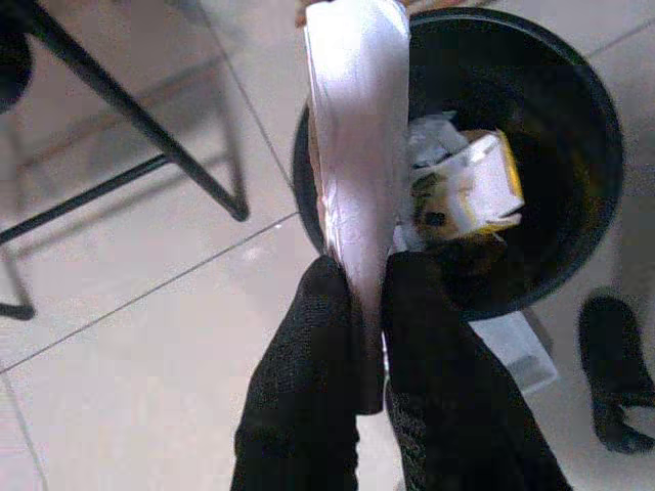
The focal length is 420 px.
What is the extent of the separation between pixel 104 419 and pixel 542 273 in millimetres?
673

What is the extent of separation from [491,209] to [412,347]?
1.328ft

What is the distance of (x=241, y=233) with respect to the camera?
0.63 m

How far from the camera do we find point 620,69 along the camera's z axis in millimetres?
564

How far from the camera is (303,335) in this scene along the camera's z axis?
66 millimetres

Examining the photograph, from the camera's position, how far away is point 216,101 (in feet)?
2.11

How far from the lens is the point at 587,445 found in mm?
546

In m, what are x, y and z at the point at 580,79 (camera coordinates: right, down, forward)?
(0.194, -0.128, 0.320)

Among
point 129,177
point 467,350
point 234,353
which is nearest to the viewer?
point 467,350

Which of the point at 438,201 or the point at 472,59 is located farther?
the point at 438,201

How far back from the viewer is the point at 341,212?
77 millimetres

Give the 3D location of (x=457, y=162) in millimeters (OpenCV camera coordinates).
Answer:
(145, -94, 474)

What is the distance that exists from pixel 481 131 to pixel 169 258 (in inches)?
19.05

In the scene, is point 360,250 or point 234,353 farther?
point 234,353

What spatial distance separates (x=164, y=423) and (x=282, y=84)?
1.813ft

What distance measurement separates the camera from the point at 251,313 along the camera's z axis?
625 millimetres

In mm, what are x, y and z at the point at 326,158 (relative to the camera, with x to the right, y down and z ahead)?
(-1, -16, 77)

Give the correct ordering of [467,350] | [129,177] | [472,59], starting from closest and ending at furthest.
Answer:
[467,350] < [472,59] < [129,177]

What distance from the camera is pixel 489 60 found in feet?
1.24

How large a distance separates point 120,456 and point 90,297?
0.844 ft

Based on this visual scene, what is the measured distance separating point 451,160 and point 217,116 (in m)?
0.37

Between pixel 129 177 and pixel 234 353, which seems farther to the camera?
pixel 234 353

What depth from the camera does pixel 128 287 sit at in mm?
661
